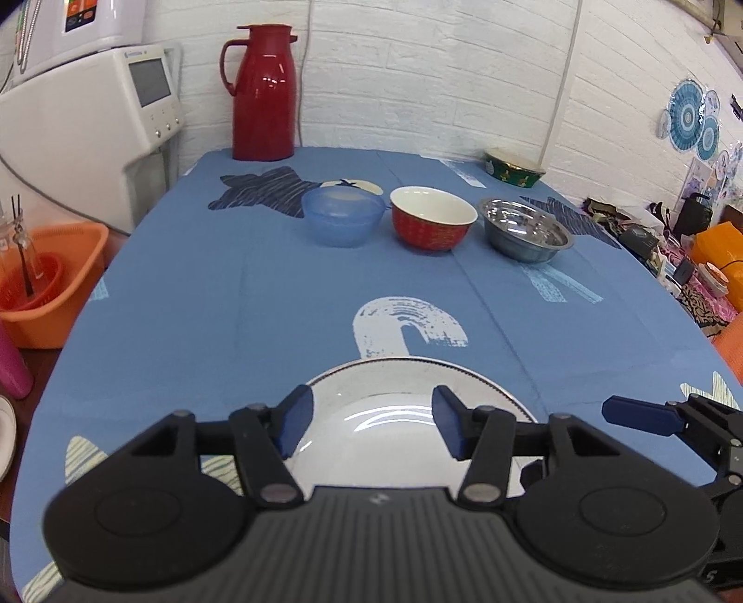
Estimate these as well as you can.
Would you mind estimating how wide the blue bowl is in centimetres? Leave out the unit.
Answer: 9.3
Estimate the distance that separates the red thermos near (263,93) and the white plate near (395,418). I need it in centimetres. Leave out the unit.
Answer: 64.0
